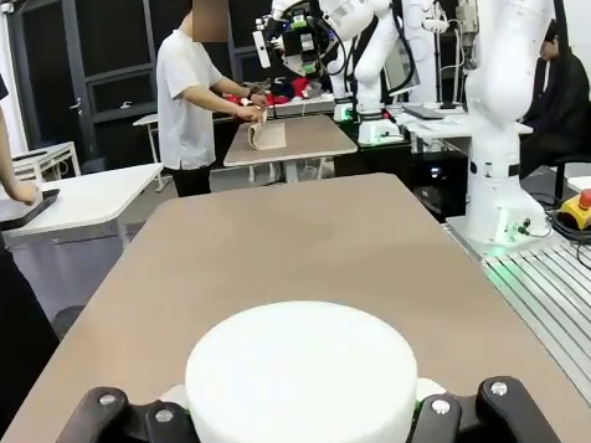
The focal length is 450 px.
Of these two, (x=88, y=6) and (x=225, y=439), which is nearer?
(x=225, y=439)

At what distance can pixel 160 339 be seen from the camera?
532 millimetres

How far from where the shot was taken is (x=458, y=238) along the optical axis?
1.005 metres

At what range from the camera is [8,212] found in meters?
1.132

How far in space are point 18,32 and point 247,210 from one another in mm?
4821

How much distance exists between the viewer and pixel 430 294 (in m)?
0.566

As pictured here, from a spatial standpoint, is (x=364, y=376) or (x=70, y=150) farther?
(x=70, y=150)

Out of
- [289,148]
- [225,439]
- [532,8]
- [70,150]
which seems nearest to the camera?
[225,439]

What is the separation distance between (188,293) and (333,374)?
0.584 meters

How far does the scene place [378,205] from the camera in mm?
903

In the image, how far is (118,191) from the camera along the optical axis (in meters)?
1.283

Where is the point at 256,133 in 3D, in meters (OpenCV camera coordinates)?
(-0.213, -0.478, 2.397)

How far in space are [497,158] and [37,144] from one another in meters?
5.104

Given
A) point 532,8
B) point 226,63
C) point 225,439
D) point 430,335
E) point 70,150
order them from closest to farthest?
point 225,439 → point 430,335 → point 532,8 → point 70,150 → point 226,63

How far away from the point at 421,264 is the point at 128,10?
4549 mm

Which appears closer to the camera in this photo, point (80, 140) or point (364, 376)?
point (364, 376)

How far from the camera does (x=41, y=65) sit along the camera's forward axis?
13.977 feet

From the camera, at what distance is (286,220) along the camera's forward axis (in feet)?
2.899

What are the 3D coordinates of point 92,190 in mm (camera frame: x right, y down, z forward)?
(-654, -101, 1347)

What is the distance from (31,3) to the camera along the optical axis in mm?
3969

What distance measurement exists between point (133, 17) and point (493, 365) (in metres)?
4.736

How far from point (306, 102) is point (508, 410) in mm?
4049

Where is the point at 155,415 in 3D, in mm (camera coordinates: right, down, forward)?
(-33, 45, 95)
